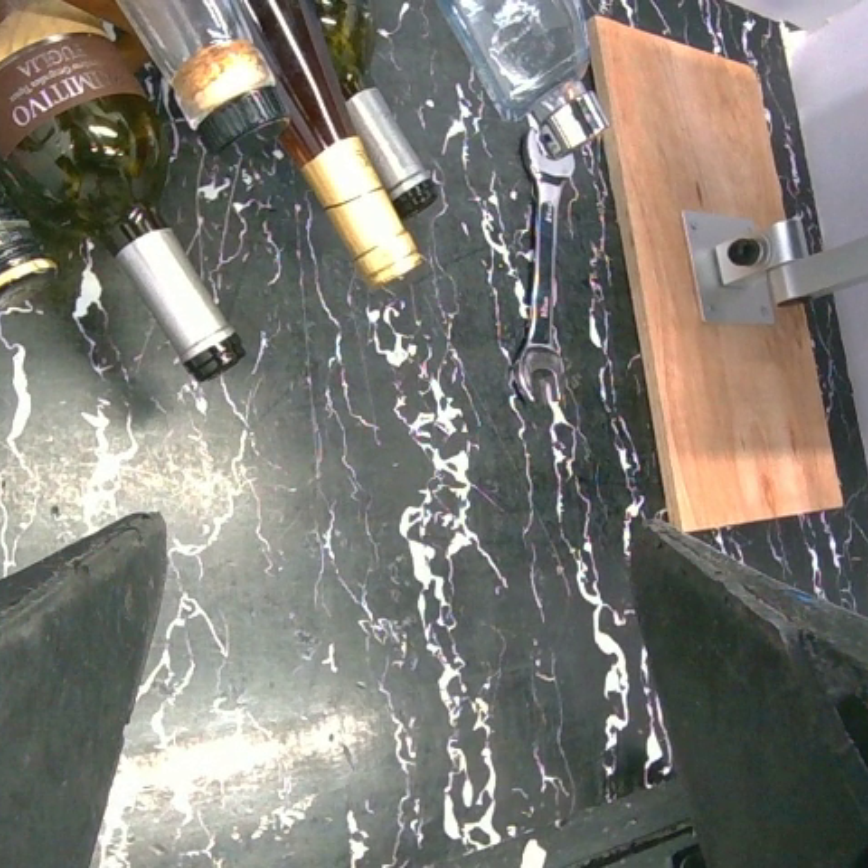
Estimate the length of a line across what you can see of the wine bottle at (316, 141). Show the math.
Actual span: about 2.9 cm
Opposite edges: (290, 153), (351, 127)
Span in pixels = sqrt((351 - 290)^2 + (153 - 127)^2) = 66 px
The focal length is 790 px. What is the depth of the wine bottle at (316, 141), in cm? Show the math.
Distance from the camera = focal length * actual span / span in pixels = 790 * 2.9 / 66 = 34.7 cm
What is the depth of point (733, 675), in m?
0.104
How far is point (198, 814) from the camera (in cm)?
40.4
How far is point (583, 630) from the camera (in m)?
0.555
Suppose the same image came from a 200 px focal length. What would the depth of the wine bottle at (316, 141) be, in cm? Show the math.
Distance from the camera = focal length * actual span / span in pixels = 200 * 2.9 / 66 = 8.8 cm
